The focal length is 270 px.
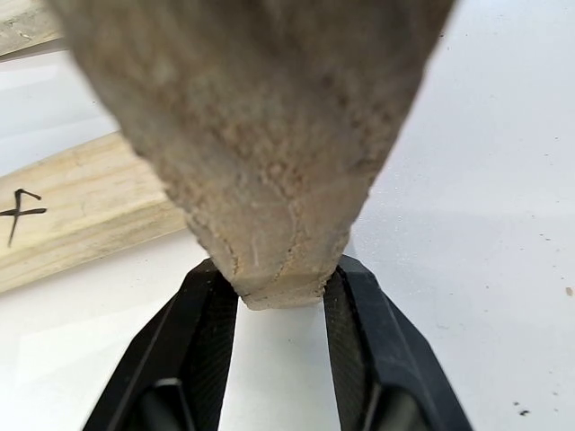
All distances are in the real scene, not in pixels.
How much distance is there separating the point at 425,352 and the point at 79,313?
130mm

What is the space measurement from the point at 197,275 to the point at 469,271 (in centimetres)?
10.1

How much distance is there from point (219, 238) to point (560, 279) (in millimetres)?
127

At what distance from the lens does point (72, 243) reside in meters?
0.099

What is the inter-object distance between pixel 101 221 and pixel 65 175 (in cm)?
2.9

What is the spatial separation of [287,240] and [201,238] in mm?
18

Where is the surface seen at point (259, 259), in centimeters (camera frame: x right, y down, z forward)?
(-0.7, 0.6, 6.3)

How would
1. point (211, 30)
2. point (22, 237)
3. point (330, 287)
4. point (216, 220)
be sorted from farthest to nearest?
1. point (22, 237)
2. point (330, 287)
3. point (216, 220)
4. point (211, 30)

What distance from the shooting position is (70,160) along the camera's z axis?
0.109 metres

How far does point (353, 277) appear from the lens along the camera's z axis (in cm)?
6.9

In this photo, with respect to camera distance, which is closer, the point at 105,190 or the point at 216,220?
the point at 216,220

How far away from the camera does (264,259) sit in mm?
63

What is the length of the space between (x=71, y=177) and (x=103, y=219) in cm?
2.7

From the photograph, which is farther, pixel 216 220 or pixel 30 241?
pixel 30 241

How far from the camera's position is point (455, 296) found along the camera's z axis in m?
0.103

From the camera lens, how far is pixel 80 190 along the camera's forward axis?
103mm

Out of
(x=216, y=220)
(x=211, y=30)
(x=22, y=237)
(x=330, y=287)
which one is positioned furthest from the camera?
(x=22, y=237)

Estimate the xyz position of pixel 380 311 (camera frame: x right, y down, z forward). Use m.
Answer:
(0.021, 0.017, 0.061)

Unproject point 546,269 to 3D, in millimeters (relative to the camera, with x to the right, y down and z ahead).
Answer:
(99, 13, 104)

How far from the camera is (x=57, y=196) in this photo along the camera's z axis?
101 mm

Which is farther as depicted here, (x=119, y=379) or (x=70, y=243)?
(x=70, y=243)

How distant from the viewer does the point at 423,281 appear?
106mm

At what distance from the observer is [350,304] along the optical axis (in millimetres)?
62
